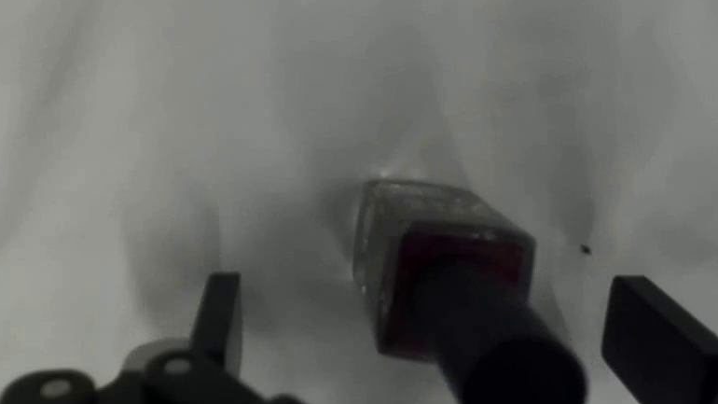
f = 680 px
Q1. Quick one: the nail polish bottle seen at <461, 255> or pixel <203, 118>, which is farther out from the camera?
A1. Pixel <203, 118>.

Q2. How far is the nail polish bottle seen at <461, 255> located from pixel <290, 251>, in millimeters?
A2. 55mm.

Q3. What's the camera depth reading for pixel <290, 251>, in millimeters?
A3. 170mm.

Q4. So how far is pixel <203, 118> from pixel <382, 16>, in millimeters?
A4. 48mm.

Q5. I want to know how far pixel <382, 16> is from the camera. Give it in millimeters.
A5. 159mm.

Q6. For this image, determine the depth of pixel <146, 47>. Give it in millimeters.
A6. 155mm.

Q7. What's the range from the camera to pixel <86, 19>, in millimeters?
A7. 152mm.

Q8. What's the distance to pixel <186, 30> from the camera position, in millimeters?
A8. 155mm.

